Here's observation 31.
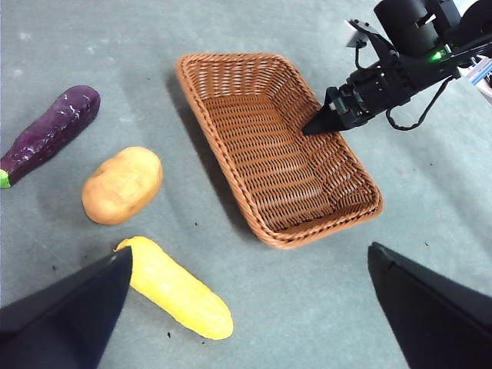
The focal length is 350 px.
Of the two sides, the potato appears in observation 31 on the left.
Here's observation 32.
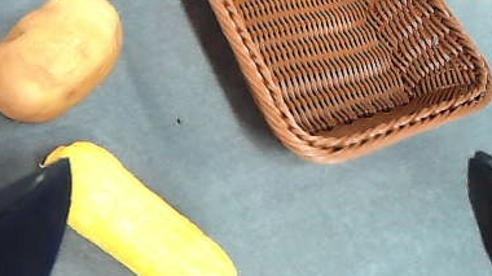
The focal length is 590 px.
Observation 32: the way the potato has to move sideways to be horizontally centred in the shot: right.
